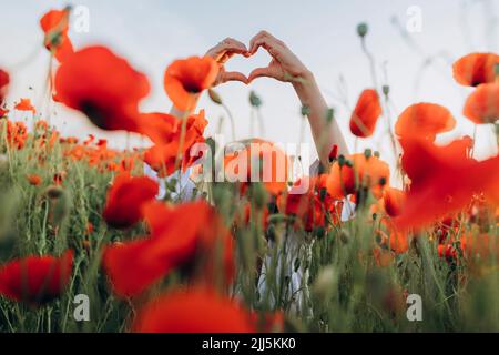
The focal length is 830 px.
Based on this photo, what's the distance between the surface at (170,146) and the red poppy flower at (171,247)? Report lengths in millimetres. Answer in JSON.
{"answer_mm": 154}
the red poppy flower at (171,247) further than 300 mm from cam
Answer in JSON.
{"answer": true}
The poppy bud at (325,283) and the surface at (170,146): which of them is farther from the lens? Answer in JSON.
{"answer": "surface at (170,146)"}
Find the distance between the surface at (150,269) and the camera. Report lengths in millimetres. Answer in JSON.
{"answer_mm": 484}
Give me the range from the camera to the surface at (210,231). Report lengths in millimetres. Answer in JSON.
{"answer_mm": 497}
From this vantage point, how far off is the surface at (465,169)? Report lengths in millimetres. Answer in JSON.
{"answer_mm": 505}
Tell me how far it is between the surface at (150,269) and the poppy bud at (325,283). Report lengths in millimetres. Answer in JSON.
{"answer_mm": 113}
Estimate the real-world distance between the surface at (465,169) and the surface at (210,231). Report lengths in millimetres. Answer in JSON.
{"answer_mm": 160}
